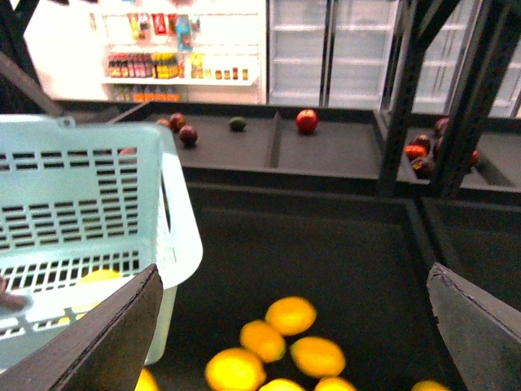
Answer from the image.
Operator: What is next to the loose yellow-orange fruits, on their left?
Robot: A pale, slotted plastic basket is to the left of the loose yellow-orange fruits.
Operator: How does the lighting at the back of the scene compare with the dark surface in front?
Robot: The shelves at the back are brightly lit, while the surface in front is much darker.
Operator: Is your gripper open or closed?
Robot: Your gripper is open, with its two fingers wide apart.
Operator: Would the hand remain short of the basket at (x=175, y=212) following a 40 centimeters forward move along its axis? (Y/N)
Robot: N.
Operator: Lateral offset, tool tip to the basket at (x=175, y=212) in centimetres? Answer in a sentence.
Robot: That's 8.9 centimeters to the left.
